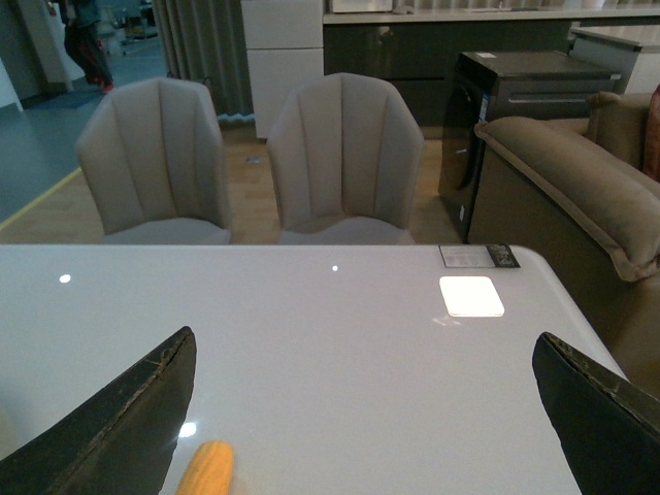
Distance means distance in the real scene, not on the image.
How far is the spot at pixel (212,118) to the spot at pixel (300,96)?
25.0 centimeters
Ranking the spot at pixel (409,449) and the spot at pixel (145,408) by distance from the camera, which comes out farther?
the spot at pixel (409,449)
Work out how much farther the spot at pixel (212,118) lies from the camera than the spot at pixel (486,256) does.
34.1 centimeters
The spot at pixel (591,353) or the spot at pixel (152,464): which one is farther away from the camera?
the spot at pixel (591,353)
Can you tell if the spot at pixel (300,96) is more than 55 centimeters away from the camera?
yep
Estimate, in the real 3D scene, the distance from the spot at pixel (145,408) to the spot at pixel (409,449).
44.2 centimeters
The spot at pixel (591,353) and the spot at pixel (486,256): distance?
26.1 centimeters
